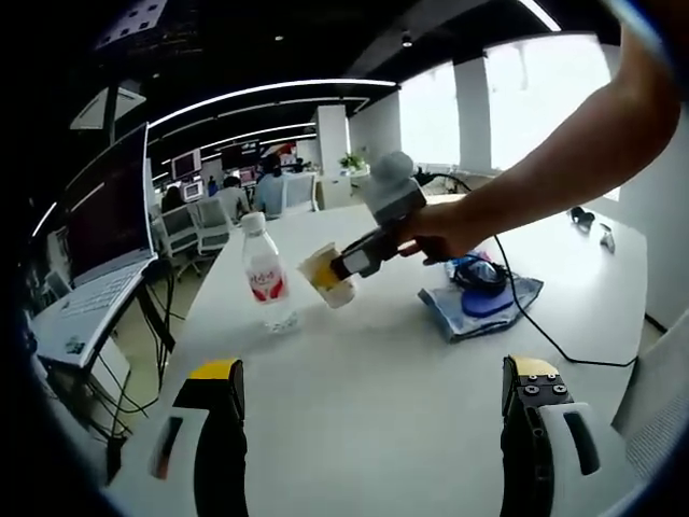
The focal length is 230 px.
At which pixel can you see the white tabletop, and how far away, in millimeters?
(377, 388), 230 millimeters

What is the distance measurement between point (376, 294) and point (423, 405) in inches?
8.82

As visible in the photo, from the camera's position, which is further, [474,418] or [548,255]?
[548,255]

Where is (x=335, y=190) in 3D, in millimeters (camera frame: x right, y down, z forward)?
(-455, -1095, 3197)

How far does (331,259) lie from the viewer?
0.31 m

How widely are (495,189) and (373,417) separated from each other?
0.27 meters

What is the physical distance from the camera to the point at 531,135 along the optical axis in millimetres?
1801

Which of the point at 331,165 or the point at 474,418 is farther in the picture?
the point at 331,165

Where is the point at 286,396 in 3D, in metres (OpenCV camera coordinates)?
(-0.092, 0.152, 0.219)

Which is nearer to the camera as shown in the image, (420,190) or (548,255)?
(420,190)

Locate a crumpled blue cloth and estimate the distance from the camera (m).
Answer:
(459, 322), 0.301 m

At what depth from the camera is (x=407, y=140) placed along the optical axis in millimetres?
4133

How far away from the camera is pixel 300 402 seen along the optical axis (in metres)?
0.21

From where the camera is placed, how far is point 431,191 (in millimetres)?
2600

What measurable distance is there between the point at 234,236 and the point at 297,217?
30.0 cm

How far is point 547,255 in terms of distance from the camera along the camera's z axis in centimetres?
48.2

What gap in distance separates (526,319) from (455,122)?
11.982 ft

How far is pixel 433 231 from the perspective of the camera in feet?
0.81

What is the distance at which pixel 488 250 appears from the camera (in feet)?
1.75
